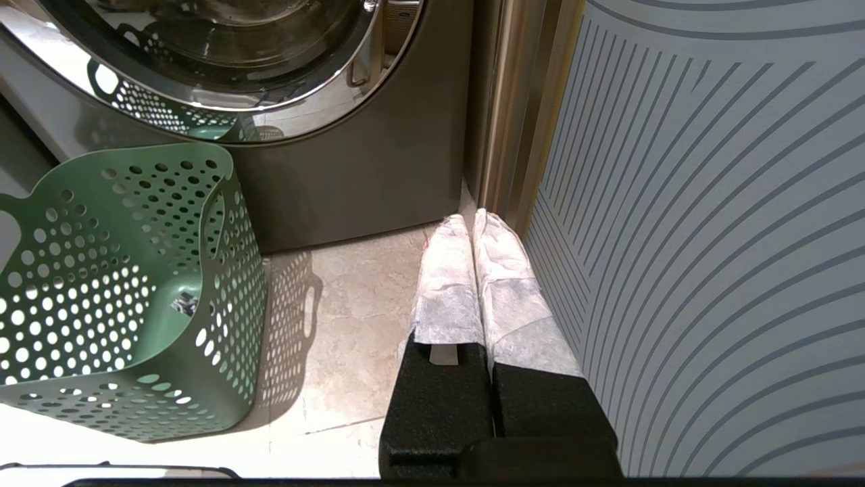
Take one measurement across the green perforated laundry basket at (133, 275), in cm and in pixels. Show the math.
Real size ≈ 42.9 cm
Edge pixels: (133, 149), (133, 438)
Size in pixels = 438 - 149 = 289 px
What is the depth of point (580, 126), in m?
0.332
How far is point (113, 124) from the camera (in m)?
0.629
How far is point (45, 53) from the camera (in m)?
0.541
